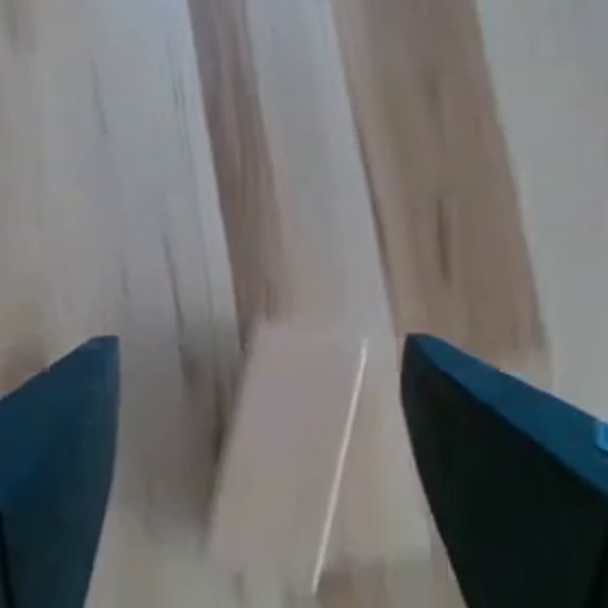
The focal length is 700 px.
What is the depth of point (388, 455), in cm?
20.0
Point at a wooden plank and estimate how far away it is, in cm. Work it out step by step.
Position in the image: (301, 386)
Edges: (227, 443), (344, 466)
Span in the image = sqrt((344 - 227)**2 + (466 - 443)**2) = 119 px
True span ~ 3.2 cm
Distance = focal length * true span / span in the image = 700 * 3.2 / 119 = 18.8 cm
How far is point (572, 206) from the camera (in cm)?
20.8
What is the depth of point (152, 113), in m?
0.214
